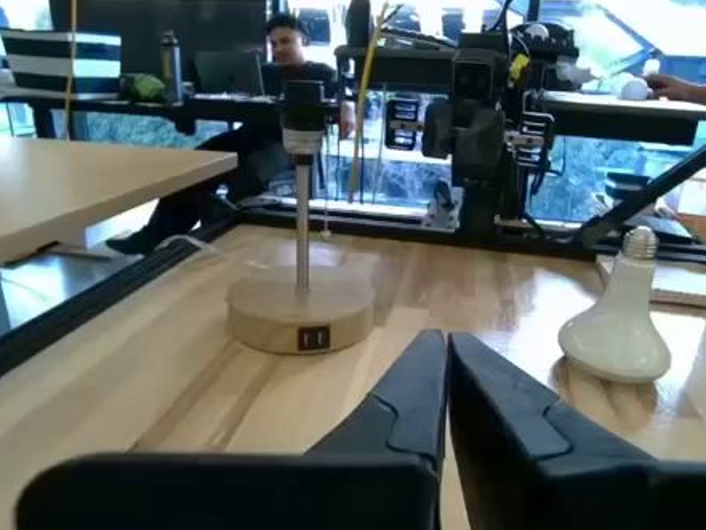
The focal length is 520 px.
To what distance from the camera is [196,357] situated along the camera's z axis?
0.447m

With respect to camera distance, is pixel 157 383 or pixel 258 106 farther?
pixel 258 106

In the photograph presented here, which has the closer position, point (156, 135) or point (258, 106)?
point (258, 106)

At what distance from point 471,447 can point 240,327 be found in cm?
40.8

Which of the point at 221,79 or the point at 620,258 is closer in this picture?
the point at 620,258

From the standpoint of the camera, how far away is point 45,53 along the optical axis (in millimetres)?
2184

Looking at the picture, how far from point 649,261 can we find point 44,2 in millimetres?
4075

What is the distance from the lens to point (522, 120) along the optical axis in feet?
1.851

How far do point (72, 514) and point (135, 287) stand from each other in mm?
578

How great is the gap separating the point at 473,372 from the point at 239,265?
1.938 ft

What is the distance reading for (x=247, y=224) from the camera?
805 millimetres

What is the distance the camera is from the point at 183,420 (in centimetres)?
36.9

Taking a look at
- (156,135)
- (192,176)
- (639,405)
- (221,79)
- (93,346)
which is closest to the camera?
(639,405)

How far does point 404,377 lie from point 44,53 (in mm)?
2618

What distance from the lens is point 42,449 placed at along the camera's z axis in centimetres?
34.0

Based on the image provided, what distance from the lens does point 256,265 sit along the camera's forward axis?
651mm

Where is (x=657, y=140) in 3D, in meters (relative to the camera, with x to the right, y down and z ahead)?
(0.595, -0.244, 0.974)

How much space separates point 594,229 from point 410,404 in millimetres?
713

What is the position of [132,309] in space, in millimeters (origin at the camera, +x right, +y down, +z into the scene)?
(-220, 45, 530)

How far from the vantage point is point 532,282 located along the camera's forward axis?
0.615m

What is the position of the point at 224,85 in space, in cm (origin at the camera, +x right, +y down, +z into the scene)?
(-60.0, -84.5, 247.0)

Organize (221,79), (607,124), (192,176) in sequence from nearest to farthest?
(192,176), (607,124), (221,79)

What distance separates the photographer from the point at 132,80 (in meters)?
2.387
